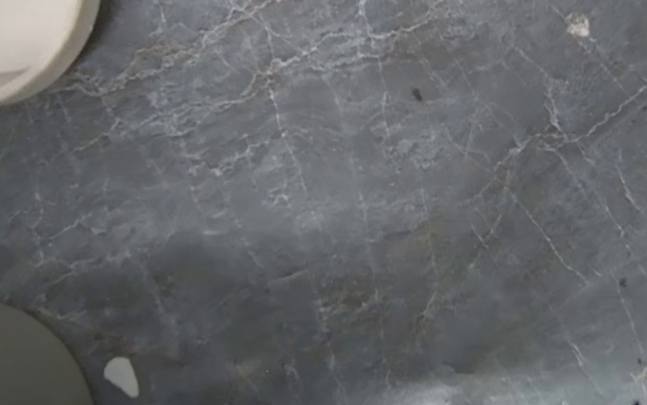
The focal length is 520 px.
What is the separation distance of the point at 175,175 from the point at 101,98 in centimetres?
3.1

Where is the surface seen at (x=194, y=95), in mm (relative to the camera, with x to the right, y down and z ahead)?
(-35, -30, 167)

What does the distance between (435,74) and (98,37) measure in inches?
4.01

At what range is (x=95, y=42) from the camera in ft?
0.579

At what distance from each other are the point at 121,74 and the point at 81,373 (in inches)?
3.33

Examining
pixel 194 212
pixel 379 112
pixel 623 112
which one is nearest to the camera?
pixel 623 112

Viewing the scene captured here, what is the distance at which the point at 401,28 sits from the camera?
0.476ft

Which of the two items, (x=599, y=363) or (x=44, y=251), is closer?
(x=599, y=363)

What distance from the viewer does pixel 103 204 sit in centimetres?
17.9

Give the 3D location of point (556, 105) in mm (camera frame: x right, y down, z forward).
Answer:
(64, -25, 132)

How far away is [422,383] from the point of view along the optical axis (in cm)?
14.9

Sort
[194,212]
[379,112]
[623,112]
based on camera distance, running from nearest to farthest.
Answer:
[623,112] < [379,112] < [194,212]

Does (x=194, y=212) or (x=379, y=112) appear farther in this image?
(x=194, y=212)

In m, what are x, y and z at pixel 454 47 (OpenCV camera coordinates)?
(0.037, -0.041, 0.140)

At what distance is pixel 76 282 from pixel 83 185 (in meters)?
0.027

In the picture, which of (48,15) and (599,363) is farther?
(48,15)

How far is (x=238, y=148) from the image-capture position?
0.163 metres

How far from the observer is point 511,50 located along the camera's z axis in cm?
13.5

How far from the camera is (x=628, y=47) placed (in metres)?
0.124

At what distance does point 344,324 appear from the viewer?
0.512ft

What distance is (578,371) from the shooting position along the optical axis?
0.134 metres

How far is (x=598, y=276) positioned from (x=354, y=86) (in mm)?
85

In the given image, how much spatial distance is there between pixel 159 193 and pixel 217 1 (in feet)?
0.183
